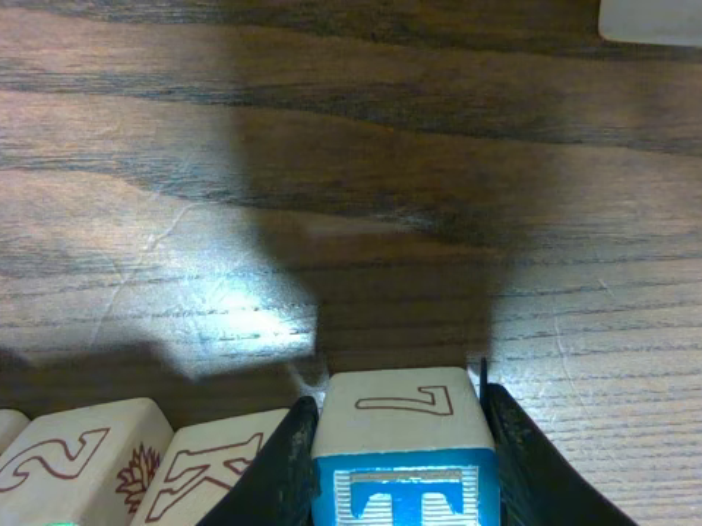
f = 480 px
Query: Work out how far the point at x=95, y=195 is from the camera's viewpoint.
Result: about 3.5 in
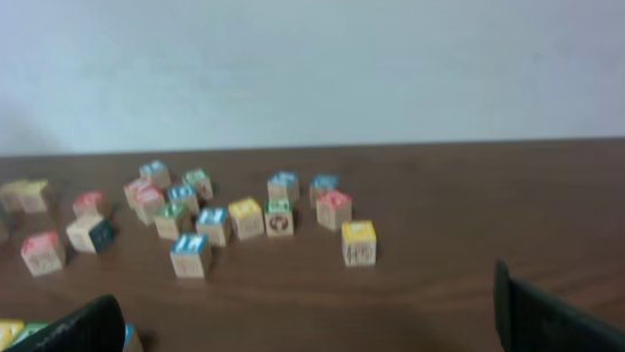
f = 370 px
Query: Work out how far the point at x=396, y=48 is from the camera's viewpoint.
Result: about 22.0 in
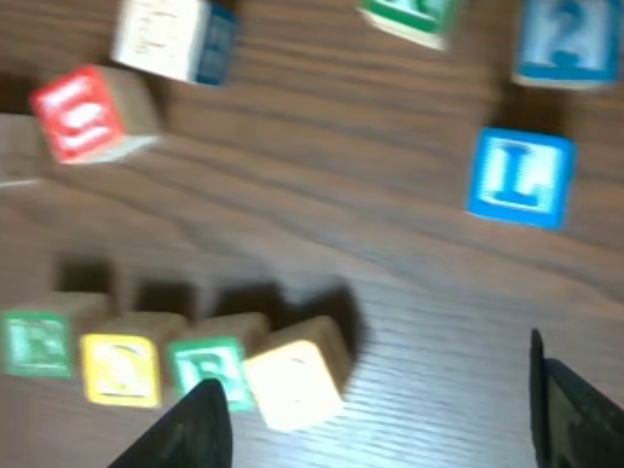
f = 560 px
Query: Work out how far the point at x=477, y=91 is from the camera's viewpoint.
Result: about 8.2 in
